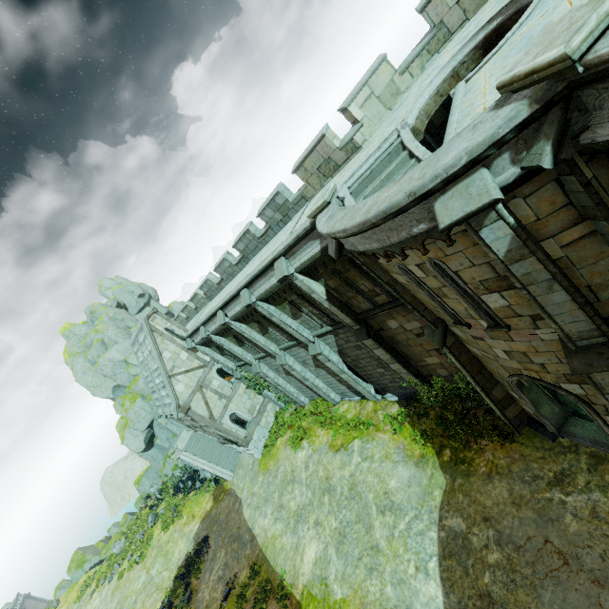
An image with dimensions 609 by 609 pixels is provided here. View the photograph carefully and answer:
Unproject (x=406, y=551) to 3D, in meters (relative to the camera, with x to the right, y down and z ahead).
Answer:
(3.80, 9.17, 11.31)

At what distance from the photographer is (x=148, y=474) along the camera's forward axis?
38531mm

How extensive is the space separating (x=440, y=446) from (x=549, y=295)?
33.3 ft

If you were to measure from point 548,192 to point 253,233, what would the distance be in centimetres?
1442

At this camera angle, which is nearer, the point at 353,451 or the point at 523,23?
the point at 523,23

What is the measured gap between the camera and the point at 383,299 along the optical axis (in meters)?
12.0

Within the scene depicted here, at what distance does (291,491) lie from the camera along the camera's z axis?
62.4 ft

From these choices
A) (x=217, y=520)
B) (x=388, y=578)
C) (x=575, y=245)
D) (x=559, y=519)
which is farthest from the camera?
(x=217, y=520)

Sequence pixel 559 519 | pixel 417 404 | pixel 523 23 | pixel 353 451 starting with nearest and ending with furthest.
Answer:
1. pixel 523 23
2. pixel 559 519
3. pixel 417 404
4. pixel 353 451

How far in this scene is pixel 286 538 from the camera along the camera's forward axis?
17.0m

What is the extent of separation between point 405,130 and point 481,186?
203 inches

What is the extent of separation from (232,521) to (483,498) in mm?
18620

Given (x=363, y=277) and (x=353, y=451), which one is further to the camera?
(x=353, y=451)

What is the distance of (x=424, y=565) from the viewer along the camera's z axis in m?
10.7

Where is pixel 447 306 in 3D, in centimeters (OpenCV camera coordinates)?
(355, 6, 755)

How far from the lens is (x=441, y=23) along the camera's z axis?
9945 millimetres

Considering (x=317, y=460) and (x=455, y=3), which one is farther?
(x=317, y=460)

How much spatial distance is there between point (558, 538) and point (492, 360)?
5.42 meters

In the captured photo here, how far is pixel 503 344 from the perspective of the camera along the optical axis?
760 centimetres

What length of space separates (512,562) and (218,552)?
1979 centimetres

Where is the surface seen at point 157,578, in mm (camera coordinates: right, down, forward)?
(-12214, 22728, 25297)

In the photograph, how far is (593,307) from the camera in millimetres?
5449

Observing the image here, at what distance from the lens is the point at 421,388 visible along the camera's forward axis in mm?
14125
